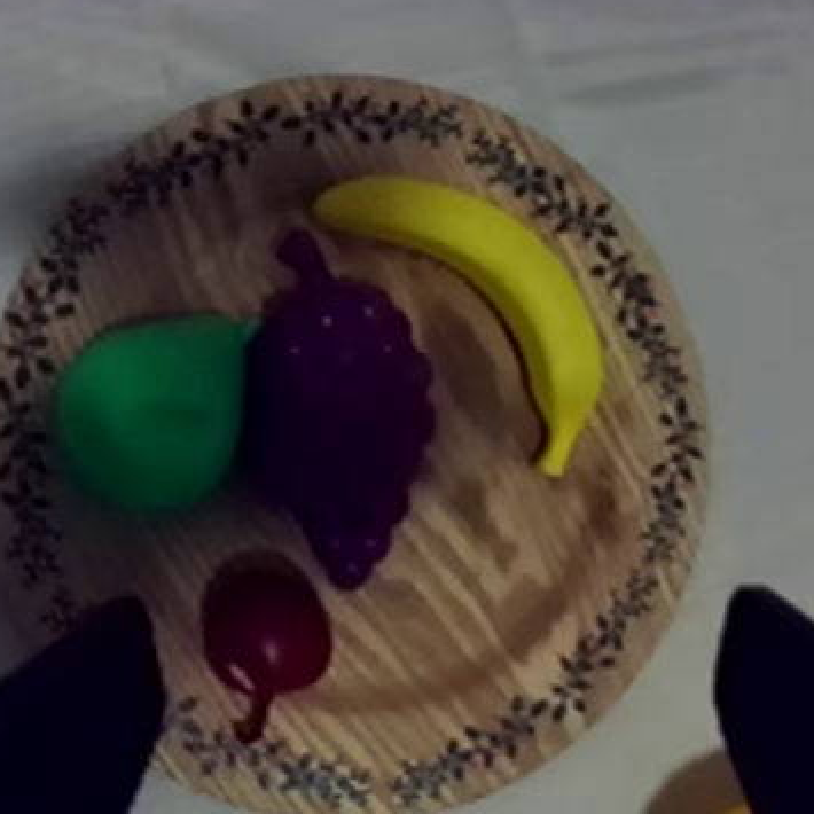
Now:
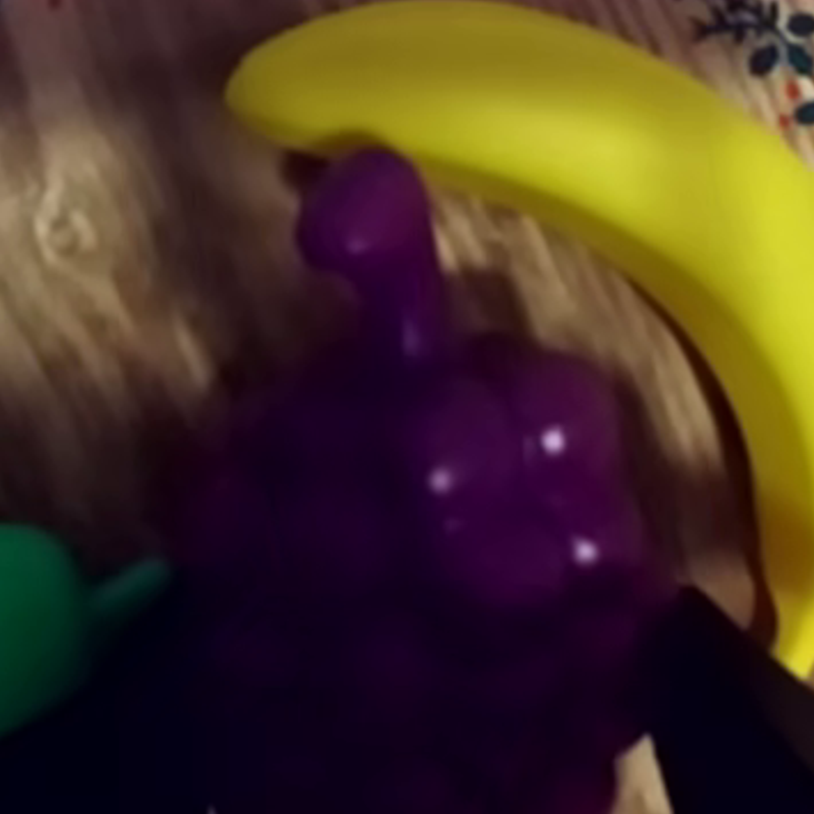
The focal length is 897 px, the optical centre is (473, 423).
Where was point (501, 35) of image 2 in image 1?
[410, 186]
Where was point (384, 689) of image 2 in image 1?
[375, 388]
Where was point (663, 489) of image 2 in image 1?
[489, 369]
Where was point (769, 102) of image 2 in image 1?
[523, 207]
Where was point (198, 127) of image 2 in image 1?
[301, 222]
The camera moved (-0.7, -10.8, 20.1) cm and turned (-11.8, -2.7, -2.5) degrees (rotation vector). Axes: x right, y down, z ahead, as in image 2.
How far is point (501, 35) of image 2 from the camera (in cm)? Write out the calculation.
Same point in image 1: (410, 186)
Lens distortion: too large to triangulate
Estimated depth ≈ 10.6 cm
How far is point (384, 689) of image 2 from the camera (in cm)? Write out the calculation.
Same point in image 1: (375, 388)
Lens distortion: too large to triangulate
Estimated depth ≈ 10.1 cm
